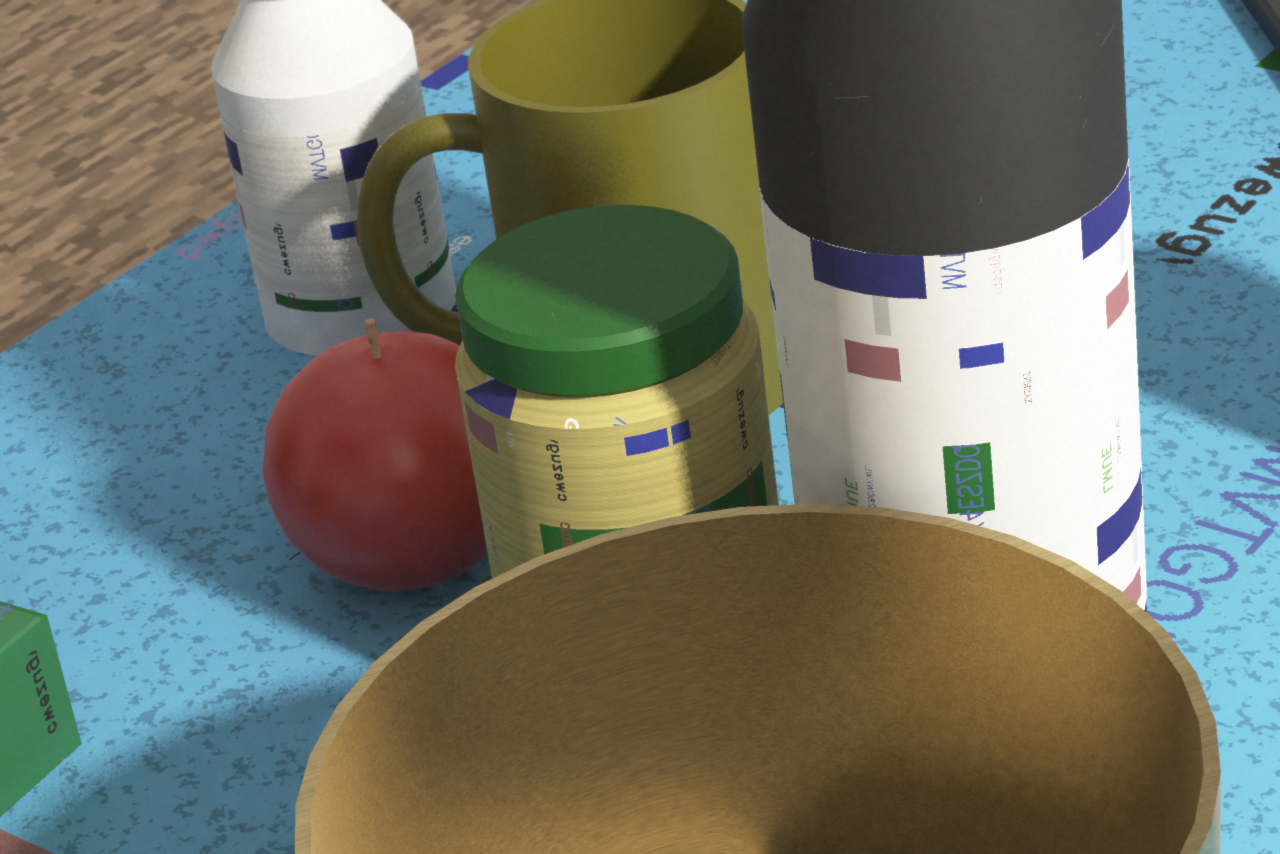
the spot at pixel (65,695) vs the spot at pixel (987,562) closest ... the spot at pixel (987,562)
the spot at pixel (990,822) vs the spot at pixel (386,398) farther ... the spot at pixel (386,398)
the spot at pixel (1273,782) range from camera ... 70 centimetres
